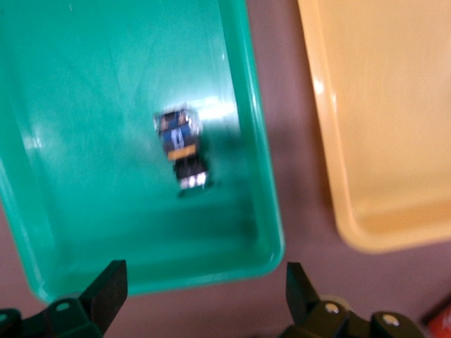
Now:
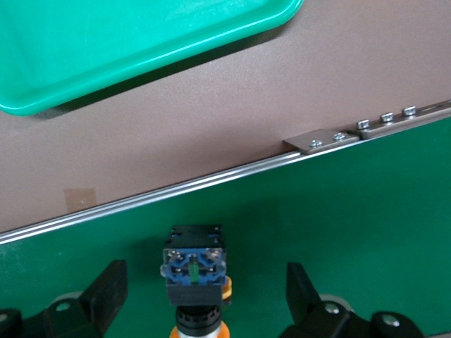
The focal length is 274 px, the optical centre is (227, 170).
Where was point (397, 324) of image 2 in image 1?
on the gripper
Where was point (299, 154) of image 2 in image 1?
out of view
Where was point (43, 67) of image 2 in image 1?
[77, 261]
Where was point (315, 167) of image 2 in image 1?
out of view
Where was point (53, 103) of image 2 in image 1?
hidden
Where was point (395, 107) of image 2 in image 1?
hidden
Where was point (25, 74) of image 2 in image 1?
[62, 264]
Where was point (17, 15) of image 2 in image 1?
[65, 224]
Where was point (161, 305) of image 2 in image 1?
out of view
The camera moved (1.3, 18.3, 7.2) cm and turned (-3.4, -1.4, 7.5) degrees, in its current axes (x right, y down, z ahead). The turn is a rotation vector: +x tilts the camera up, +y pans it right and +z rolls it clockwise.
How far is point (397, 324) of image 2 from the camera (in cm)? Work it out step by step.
Same point in image 1: it moves with the camera, so can't triangulate
Depth ≈ 9.3 cm
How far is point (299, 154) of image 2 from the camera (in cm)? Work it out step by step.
Same point in image 1: out of view, so can't triangulate
Depth ≈ 17.4 cm
